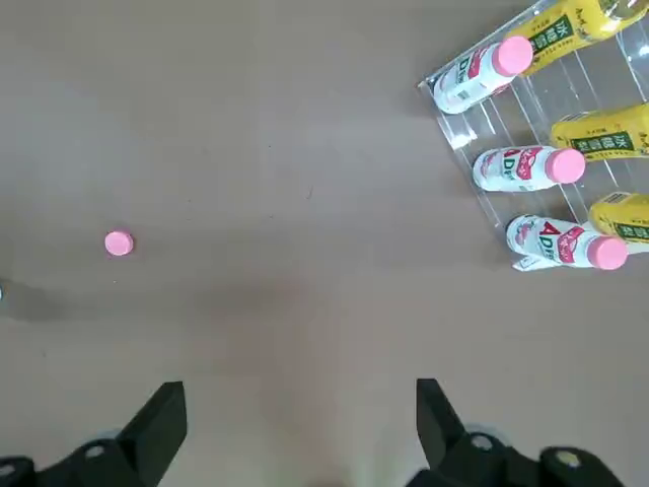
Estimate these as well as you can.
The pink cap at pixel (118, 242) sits 24.3 inches from the camera.
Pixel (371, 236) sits 25.5 inches from the camera.
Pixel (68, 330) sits 25.5 inches from the camera.
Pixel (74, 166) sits 23.8 inches from the camera.
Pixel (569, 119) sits 20.3 inches from the camera.
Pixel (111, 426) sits 26.8 inches from the camera.
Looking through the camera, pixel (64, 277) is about 24.9 inches away.
